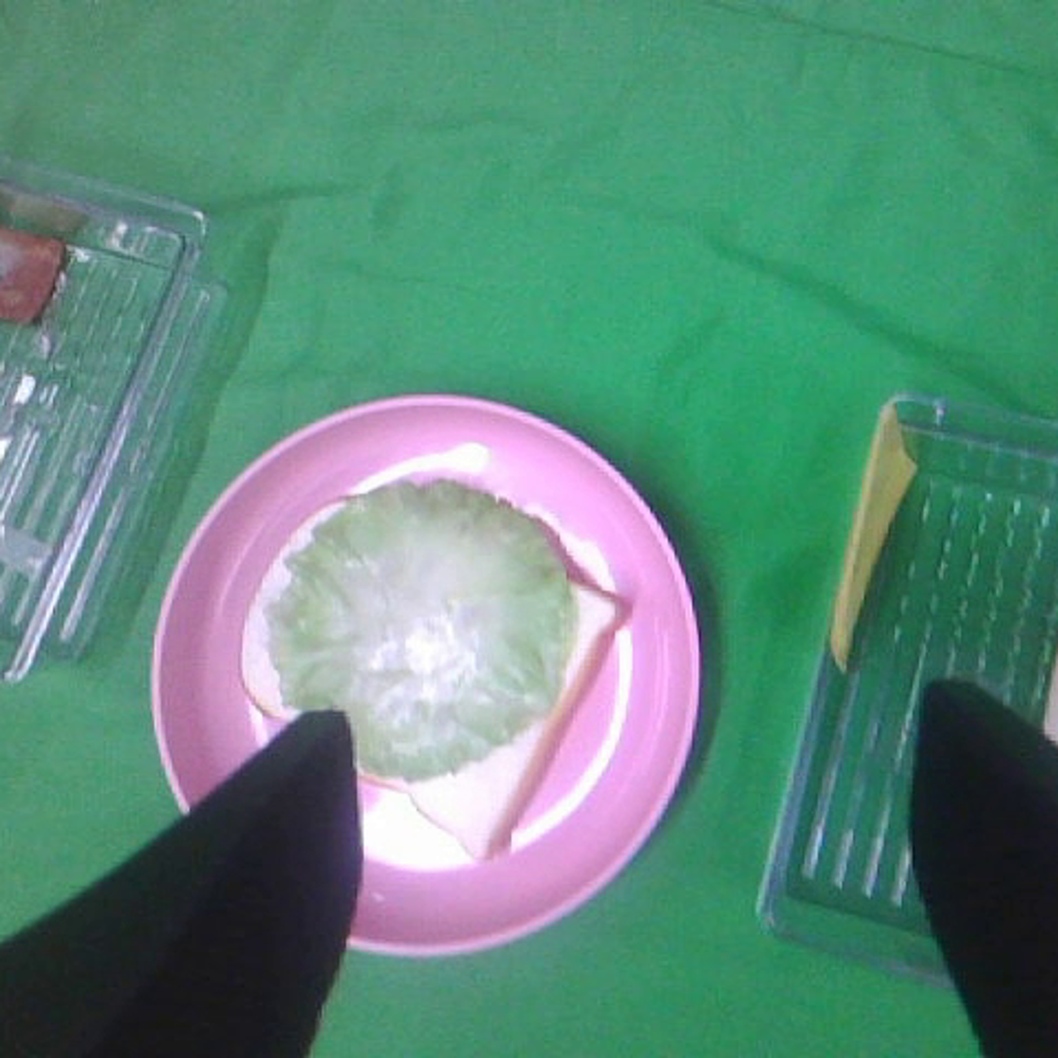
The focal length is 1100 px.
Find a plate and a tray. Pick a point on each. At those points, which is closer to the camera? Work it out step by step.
Plate: at (430, 902), depth: about 41.4 cm
Tray: at (54, 413), depth: about 47.8 cm
Depths: 41.4 < 47.8
Closer: plate
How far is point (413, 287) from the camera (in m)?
0.48
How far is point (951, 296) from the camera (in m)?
0.46
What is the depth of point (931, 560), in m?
0.43
